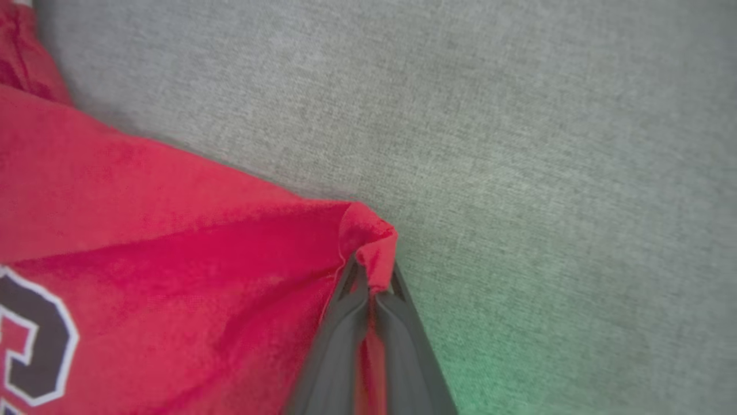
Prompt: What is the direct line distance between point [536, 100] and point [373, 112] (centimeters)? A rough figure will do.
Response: 6 centimetres

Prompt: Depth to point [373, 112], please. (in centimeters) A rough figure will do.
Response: 11 centimetres

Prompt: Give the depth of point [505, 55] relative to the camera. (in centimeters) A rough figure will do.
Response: 11 centimetres

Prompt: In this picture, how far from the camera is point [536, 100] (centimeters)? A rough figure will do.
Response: 11 centimetres

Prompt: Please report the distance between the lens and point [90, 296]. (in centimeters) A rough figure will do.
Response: 9 centimetres

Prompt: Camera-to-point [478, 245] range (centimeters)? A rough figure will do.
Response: 10 centimetres

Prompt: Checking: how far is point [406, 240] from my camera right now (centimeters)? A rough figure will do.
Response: 10 centimetres

